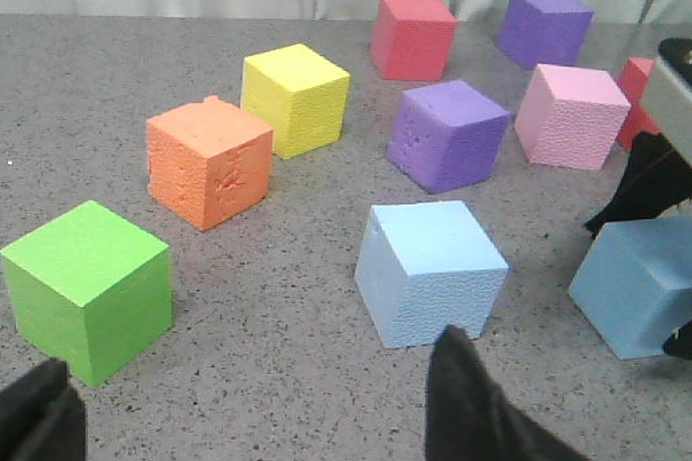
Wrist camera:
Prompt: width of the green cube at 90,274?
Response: 8.9cm

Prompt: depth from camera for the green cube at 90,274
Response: 32.1cm

